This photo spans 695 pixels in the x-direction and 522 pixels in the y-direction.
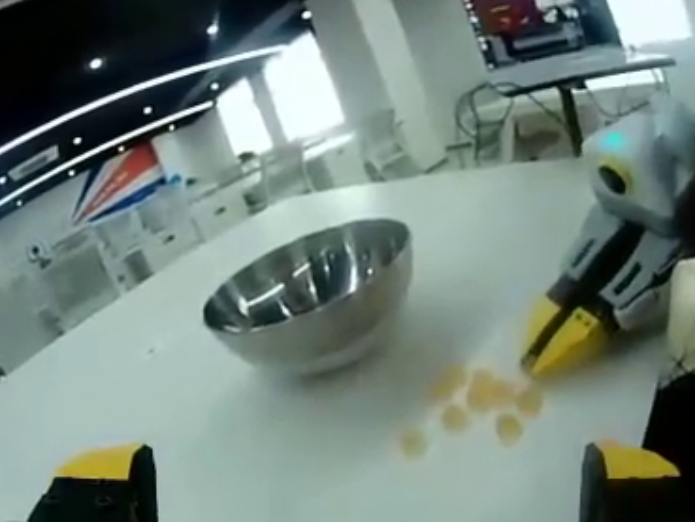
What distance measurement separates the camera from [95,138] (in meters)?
5.30

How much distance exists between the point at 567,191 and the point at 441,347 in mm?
367

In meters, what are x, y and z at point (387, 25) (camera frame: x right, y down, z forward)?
(0.410, -2.606, 3.868)

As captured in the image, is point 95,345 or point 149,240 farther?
point 149,240

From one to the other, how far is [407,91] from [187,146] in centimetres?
370.3

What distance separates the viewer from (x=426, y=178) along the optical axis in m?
0.92

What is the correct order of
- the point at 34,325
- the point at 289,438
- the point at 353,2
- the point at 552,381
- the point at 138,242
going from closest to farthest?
1. the point at 552,381
2. the point at 289,438
3. the point at 34,325
4. the point at 138,242
5. the point at 353,2

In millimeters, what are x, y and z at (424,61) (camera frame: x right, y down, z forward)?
(873, -2315, 4167)

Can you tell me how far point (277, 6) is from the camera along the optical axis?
404.9cm

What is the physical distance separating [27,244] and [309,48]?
6303mm

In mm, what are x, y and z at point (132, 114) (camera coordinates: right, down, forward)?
(-3379, -2276, 5307)

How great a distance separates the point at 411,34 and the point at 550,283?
15.240 feet

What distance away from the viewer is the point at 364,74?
3997 millimetres

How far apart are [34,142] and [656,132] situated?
6.62 metres

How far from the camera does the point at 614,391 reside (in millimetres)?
203

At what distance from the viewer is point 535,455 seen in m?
0.19

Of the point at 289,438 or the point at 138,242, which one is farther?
the point at 138,242

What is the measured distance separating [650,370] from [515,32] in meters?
0.84

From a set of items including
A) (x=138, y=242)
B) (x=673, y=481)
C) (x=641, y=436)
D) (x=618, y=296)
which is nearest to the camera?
(x=673, y=481)

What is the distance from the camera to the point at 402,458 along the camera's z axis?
232 mm

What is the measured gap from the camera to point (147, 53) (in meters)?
3.81

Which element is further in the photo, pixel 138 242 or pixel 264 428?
pixel 138 242

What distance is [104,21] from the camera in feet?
8.99
